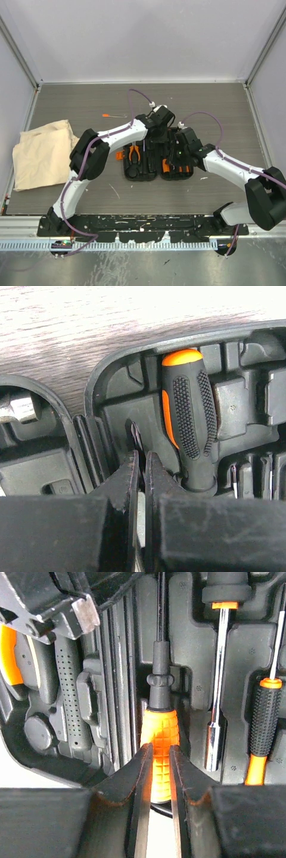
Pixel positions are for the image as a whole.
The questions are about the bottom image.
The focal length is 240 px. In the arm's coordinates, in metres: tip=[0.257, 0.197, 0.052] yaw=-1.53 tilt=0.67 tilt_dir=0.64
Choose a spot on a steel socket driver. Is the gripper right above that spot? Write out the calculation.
Steel socket driver: pixel (218, 700)
Where the gripper would land: (161, 749)
Error right in the image ≈ 0.030 m
Error up in the image ≈ 0.032 m
Image right, in the arm's axes = (cos(yaw), sin(yaw)) = (cos(-1.53), sin(-1.53)) = (0.041, -0.999)
Image up, in the arm's axes = (-sin(yaw), cos(yaw)) = (0.999, 0.041)
Move = error right * image right + error up * image up = 0.030 * (0.041, -0.999) + 0.032 * (0.999, 0.041) = (0.033, -0.029) m
New position = tip + move = (0.257, 0.197) + (0.033, -0.029) = (0.290, 0.168) m
Distance to move = sqrt(0.033^2 + (-0.029)^2) = 0.044 m
Lined up (within 0.02 m)? 0.044 >= 0.02, so no
